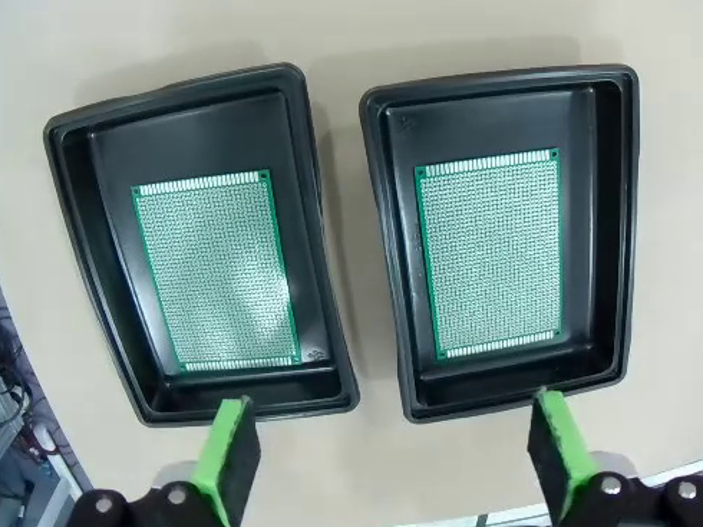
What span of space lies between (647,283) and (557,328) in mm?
69

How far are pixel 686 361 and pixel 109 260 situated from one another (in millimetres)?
390

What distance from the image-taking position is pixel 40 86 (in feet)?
0.811

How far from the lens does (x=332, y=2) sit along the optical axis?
0.233 meters

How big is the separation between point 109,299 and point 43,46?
0.149 meters

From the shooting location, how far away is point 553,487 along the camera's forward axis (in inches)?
4.23

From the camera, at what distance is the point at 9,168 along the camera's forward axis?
0.266 metres

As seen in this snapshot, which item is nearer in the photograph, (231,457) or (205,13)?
(231,457)

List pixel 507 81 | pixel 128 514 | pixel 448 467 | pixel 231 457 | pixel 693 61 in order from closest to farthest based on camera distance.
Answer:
pixel 128 514 → pixel 231 457 → pixel 507 81 → pixel 693 61 → pixel 448 467

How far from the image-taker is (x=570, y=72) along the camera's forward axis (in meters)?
0.212

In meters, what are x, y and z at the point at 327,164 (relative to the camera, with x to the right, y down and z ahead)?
(-0.013, -0.051, 0.266)

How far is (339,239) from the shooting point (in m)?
0.282

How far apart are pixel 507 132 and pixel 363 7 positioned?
3.82 inches

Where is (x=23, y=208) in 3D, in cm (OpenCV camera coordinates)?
(-20.5, -3.2, 27.6)

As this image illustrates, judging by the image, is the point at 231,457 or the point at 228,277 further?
the point at 228,277

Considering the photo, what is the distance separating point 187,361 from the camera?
1.024 ft

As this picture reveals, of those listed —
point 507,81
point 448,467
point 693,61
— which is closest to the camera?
point 507,81

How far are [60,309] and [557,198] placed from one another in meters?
0.314

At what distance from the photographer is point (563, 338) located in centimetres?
29.7

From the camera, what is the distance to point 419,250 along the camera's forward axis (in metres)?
0.281

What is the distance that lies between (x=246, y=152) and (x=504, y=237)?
0.147 meters

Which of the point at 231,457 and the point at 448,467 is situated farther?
the point at 448,467

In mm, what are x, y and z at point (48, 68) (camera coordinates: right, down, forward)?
(-174, -108, 243)
